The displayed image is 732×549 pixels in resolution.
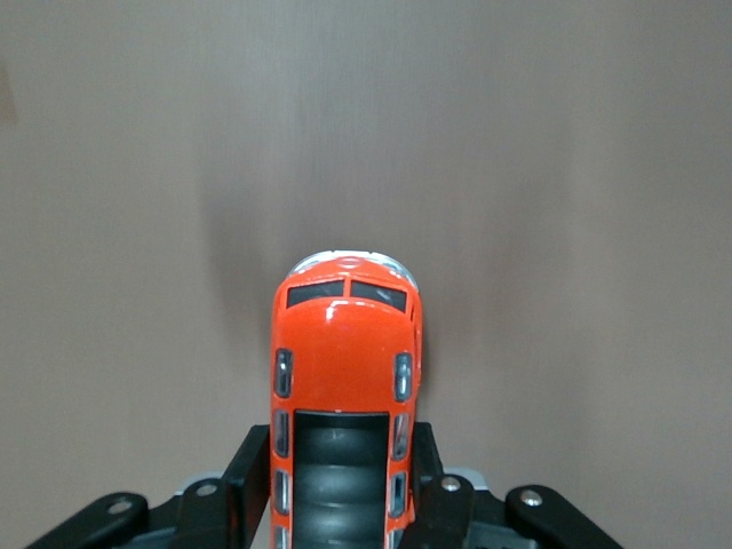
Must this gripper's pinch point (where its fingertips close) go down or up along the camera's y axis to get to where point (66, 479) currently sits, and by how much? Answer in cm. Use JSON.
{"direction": "down", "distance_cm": 2.0}

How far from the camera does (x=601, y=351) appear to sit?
175 mm

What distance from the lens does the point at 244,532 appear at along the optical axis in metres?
0.12

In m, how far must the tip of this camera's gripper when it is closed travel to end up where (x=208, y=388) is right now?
0.06

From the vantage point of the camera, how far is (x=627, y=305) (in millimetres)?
173

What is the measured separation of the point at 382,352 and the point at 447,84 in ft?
0.34

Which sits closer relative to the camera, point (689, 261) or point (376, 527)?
point (376, 527)

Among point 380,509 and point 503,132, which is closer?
point 380,509

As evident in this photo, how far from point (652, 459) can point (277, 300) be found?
6.46 inches

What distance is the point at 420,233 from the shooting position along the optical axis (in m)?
0.17

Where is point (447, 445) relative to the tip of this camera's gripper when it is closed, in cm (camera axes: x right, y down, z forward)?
(4.2, 0.5, 1.5)

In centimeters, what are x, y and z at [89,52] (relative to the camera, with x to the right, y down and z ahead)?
(-10.5, -8.6, 16.5)

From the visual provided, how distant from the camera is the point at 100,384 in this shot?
177 mm

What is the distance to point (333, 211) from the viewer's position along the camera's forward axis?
0.17 m

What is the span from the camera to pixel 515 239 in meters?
0.17

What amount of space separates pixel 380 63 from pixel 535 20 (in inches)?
2.36

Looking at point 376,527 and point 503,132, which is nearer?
point 376,527

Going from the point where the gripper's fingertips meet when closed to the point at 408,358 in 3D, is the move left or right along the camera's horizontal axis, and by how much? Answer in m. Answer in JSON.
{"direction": "right", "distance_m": 0.022}

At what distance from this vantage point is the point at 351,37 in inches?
6.46

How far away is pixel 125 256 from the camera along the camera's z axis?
17.3cm

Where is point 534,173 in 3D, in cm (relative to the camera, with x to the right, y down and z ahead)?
(6.3, -4.1, 16.9)

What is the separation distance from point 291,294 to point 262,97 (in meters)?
0.08

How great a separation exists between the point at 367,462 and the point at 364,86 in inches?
5.16

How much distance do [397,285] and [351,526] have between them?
71 millimetres

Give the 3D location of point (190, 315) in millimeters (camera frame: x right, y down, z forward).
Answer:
(-71, 14, 175)
